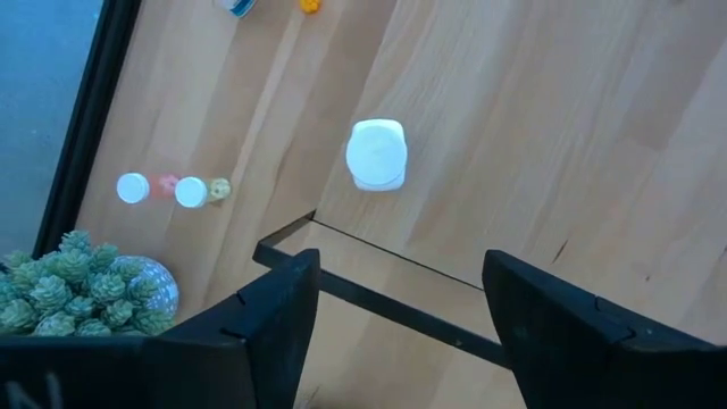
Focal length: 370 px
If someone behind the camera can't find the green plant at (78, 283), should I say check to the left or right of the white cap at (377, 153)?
Left
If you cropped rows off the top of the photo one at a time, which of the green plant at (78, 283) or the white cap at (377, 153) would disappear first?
The white cap
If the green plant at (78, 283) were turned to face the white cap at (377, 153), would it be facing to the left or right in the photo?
Right
